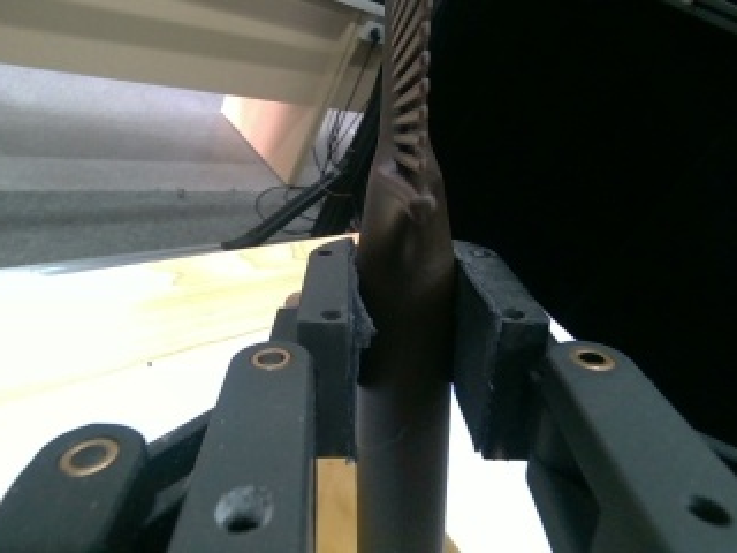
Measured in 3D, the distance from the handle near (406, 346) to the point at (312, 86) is 176.1 cm.
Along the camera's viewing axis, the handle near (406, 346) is 9.2 cm out.
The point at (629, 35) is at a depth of 102.9 cm.
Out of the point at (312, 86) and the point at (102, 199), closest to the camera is the point at (102, 199).
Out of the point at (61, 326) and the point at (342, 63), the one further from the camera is the point at (342, 63).
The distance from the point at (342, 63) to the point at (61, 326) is 158.4 cm.
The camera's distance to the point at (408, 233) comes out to 8.9 cm.
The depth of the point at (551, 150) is 119.7 cm.
